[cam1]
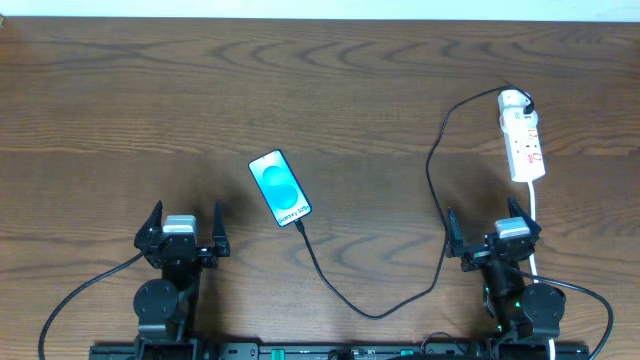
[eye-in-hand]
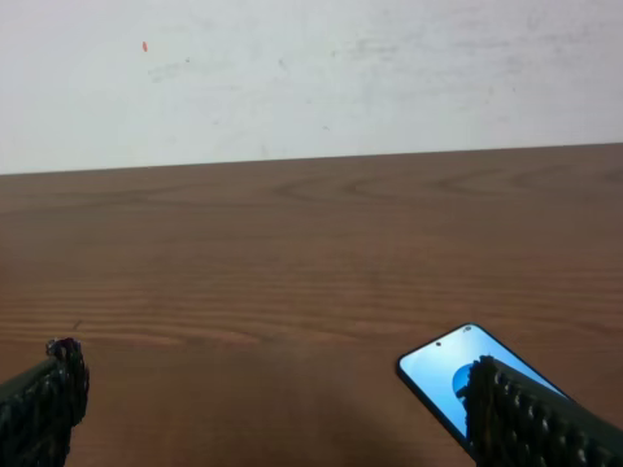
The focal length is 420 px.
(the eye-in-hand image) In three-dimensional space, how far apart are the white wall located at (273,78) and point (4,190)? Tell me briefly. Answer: 0.413 m
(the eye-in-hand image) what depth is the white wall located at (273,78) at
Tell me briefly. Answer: Maybe 0.547 m.
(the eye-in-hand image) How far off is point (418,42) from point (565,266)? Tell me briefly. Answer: Straight line: 0.315 m.
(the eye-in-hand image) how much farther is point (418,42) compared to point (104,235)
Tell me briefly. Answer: My estimate is 0.076 m.
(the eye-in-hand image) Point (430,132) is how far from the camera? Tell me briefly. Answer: Looks like 0.593 m.
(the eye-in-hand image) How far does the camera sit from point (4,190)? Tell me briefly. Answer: Roughly 0.563 m.
